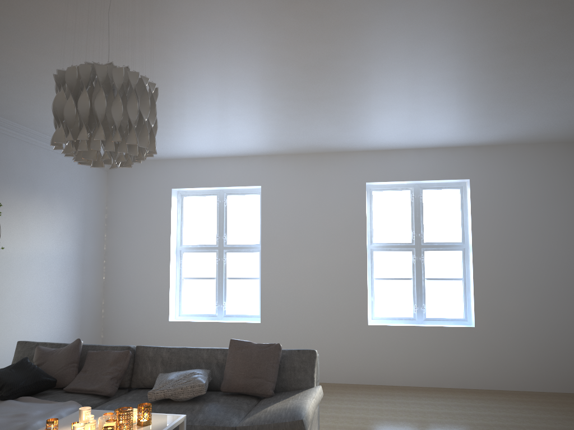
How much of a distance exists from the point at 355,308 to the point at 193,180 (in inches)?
103

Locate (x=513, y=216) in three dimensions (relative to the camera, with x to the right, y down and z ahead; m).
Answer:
(2.60, -0.07, 5.70)

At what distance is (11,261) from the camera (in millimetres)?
4932

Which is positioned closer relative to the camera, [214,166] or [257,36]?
[257,36]

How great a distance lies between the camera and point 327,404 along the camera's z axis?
196 inches

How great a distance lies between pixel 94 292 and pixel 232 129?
2927 millimetres

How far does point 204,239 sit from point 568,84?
448 cm

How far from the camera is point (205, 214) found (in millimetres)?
6656

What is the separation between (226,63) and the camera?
347cm

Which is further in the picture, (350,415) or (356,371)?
(356,371)

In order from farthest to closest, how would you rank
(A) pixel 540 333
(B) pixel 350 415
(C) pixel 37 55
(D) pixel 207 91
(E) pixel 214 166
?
(E) pixel 214 166
(A) pixel 540 333
(B) pixel 350 415
(D) pixel 207 91
(C) pixel 37 55

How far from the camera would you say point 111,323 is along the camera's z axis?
6.49 meters

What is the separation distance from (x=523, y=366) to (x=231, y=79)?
14.6ft

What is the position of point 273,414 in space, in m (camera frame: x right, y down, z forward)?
(-0.08, 1.17, 3.05)

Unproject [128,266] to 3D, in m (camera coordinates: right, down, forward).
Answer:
(-2.09, 0.57, 6.52)

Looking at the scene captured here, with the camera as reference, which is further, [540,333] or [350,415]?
[540,333]

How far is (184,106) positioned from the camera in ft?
14.4

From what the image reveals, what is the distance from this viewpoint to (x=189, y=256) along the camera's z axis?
6644 mm

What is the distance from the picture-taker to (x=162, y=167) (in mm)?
6556

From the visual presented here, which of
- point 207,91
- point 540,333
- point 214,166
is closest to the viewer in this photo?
point 207,91

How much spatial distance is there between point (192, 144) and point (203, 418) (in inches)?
135

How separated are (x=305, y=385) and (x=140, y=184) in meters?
3.98

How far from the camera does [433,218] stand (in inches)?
240
